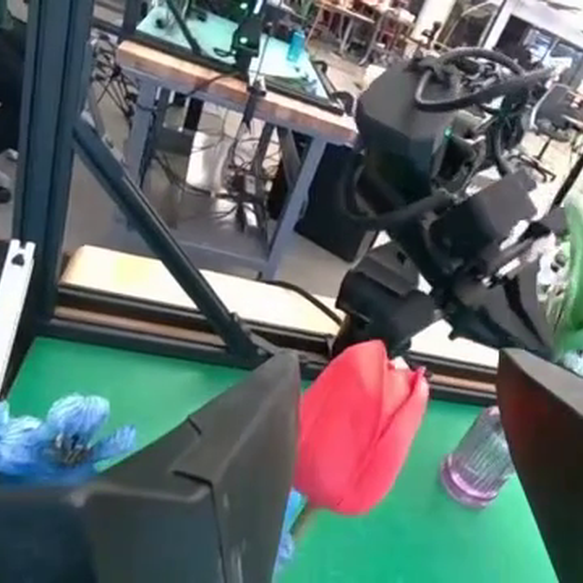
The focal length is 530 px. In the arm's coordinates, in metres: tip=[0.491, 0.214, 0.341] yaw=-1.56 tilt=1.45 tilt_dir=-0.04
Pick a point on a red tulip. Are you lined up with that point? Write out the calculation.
Red tulip: at (360, 429)
Spot straight below the gripper: below the picture
Gap right in the picture ≈ 0.007 m
Gap up in the picture ≈ 0.023 m
Picture right, in the arm's axes = (cos(yaw), sin(yaw)) = (cos(-1.56), sin(-1.56)) = (0.011, -1.000)
Picture up, in the arm's axes = (-sin(yaw), cos(yaw)) = (1.000, 0.011)
Move = gap right × picture right + gap up × picture up = 0.007 × (0.011, -1.000) + 0.023 × (1.000, 0.011) = (0.023, -0.007) m
Goal = tip + move = (0.491, 0.214) + (0.023, -0.007) = (0.514, 0.207) m
Distance to move = √(0.023² + (-0.007)²) = 0.024 m
Lined up (within 0.02 m)? 0.024 ≥ 0.02, so no
